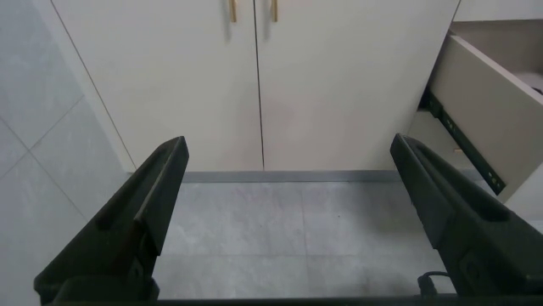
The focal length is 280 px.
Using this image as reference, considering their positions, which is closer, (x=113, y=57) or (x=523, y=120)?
(x=523, y=120)

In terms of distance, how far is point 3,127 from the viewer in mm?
482

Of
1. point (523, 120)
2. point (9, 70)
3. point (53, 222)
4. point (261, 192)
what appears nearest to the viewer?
point (523, 120)

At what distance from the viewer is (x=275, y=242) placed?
82.0 cm

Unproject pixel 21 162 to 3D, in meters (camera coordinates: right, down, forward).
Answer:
(-0.477, 0.011, 0.518)

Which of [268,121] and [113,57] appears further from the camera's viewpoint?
[268,121]

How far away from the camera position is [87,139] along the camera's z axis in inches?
27.42

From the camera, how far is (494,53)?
726 millimetres

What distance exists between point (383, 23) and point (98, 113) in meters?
0.725

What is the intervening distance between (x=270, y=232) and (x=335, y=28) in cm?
58.5

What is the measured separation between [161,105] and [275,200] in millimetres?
473

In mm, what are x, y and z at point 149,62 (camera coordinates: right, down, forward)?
(-280, -218, 630)

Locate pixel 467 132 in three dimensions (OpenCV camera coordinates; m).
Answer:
(0.410, -0.052, 0.569)

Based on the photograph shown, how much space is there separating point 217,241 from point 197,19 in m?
0.595

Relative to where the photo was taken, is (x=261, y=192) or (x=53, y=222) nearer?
(x=53, y=222)

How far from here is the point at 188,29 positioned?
582mm

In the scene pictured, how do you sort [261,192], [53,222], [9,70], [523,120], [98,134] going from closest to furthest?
1. [523,120]
2. [9,70]
3. [53,222]
4. [98,134]
5. [261,192]

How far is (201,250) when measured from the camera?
80.0 centimetres

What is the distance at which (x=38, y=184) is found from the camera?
0.555 m

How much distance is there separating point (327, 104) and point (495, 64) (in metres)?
0.344

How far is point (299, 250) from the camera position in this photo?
0.799m

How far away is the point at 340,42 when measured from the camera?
0.607m

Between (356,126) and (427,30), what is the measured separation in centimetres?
27.7
